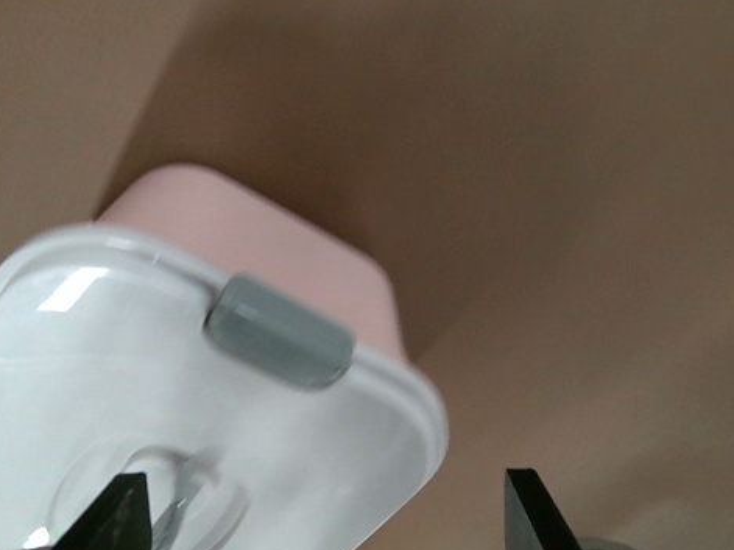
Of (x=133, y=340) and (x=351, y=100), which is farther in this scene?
(x=351, y=100)

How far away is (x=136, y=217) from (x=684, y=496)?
21.90 inches

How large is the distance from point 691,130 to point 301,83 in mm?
243

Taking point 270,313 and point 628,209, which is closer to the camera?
point 270,313

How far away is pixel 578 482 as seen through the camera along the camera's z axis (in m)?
0.56

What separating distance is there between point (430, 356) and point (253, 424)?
8.23 inches

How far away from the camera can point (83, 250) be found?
24.9cm

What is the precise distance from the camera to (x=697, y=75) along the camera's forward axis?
353 millimetres

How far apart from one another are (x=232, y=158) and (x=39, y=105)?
12.1 centimetres

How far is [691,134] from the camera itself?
374 millimetres

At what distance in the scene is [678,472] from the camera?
21.91 inches

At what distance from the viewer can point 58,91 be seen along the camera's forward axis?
36.2 cm

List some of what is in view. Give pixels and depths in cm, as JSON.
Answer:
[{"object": "box", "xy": [100, 371], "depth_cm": 28.0}]

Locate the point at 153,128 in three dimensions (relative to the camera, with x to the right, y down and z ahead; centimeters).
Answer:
(-13.4, -9.2, 37.5)

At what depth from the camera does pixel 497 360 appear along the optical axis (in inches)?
18.93

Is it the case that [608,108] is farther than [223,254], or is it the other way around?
[608,108]

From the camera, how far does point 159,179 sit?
350 millimetres

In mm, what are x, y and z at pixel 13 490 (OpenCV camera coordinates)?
(-196, 119, 333)
